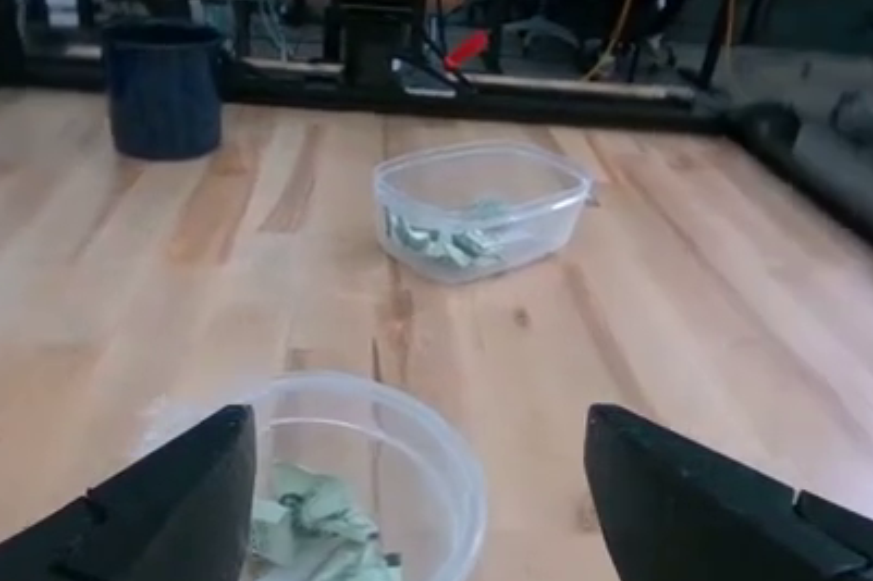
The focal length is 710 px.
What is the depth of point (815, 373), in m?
0.369
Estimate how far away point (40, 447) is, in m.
0.287
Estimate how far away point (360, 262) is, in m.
0.437
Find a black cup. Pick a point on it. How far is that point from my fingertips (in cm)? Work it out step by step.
Where the fingertips would meet: at (436, 443), depth ≈ 10.9 cm
Black cup: at (160, 51), depth ≈ 51.1 cm
Forward = object depth - fingertip depth = 51.1 - 10.9 = 40.2 cm
Right of the fingertips ≈ -16.0 cm
Down from the fingertips ≈ -21.5 cm
Distance = √(forward² + right² + down²) = √(40.2² + (-16.0)² + (-21.5)²) = 48.3 cm
